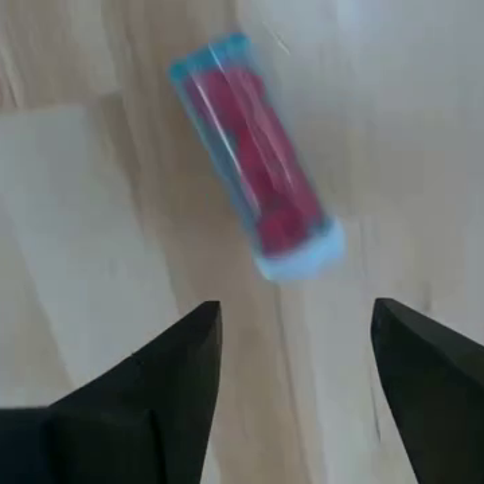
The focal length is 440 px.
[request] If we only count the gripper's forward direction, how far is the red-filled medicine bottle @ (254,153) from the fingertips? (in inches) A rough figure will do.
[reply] 1 in
